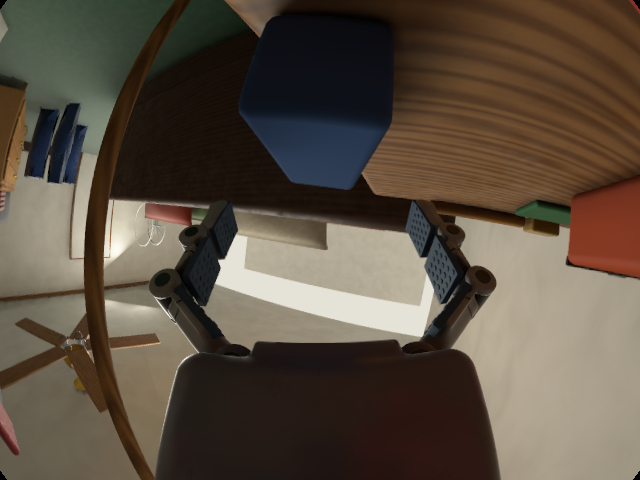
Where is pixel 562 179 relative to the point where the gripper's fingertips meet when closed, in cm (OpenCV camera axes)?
(25.1, -4.7, 0.9)

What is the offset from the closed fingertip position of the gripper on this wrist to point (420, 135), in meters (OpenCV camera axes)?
(0.083, -0.072, 0.034)

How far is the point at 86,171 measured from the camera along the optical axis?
272.0cm

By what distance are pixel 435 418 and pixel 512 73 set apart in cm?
14.1

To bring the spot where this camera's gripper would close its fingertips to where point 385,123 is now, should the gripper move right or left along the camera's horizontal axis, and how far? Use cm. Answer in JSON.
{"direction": "right", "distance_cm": 2.0}

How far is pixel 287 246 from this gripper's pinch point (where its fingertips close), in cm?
780.9

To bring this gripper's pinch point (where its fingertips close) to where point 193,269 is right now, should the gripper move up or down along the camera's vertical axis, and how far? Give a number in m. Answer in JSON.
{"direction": "down", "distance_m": 0.028}

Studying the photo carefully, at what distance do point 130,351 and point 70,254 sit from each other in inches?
99.42

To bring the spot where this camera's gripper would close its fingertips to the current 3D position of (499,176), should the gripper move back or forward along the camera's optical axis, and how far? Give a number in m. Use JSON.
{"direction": "forward", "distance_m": 0.071}

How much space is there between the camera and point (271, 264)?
808.0 centimetres

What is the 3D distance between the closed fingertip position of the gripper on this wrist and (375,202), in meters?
0.451

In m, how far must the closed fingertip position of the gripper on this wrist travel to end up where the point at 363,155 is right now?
0.049

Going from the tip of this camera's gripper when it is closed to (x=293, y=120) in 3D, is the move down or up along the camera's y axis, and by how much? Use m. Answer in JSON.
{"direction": "up", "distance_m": 0.025}

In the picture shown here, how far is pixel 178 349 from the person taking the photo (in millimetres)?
2560

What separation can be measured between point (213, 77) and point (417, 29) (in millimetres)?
1053

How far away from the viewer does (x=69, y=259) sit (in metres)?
2.658

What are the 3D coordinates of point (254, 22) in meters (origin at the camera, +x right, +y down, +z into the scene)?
(-0.030, -0.100, 0.074)

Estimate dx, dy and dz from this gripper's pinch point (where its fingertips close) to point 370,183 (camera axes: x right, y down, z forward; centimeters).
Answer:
(8.7, -8.3, 26.2)

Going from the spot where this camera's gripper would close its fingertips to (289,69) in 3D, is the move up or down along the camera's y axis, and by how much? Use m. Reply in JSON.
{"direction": "up", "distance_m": 0.043}

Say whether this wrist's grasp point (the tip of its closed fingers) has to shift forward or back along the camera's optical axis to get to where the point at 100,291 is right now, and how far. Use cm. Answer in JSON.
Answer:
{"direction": "forward", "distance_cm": 6.1}
